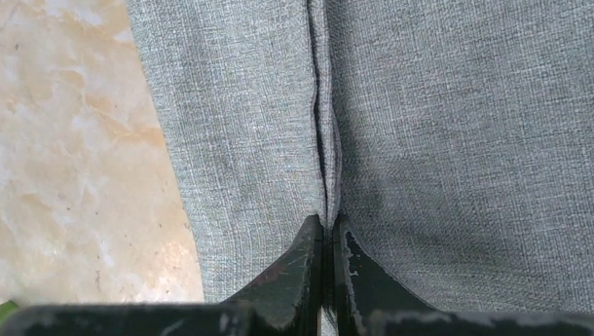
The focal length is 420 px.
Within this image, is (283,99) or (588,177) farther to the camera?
(283,99)

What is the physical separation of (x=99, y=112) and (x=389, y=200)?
0.438 feet

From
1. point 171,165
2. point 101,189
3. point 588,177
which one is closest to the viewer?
point 588,177

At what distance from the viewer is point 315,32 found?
132 millimetres

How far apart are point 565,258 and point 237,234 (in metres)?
0.11

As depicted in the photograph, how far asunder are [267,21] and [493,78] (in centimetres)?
7.3

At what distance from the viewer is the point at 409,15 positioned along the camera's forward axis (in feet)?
0.40

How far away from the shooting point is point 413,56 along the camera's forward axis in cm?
12.4

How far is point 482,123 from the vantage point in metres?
0.12

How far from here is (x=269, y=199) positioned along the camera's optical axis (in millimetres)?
151

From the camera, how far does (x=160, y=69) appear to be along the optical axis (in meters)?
0.16

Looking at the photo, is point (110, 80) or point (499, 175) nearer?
point (499, 175)

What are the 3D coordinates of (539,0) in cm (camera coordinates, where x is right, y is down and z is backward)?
(6.5, -4.5, -10.6)

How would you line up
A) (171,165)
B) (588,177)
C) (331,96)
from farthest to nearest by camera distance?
(171,165), (331,96), (588,177)

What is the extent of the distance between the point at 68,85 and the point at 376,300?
0.584ft

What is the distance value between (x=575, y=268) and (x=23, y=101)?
238mm

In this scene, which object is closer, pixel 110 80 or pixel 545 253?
pixel 545 253

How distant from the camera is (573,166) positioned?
4.27 inches

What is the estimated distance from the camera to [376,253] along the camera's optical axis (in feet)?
0.46

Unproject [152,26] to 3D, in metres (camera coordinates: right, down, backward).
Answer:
(-0.051, -0.050, -0.155)

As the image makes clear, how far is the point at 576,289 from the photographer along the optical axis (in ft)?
0.37

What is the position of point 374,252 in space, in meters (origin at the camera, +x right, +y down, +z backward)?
(0.026, 0.028, -0.140)
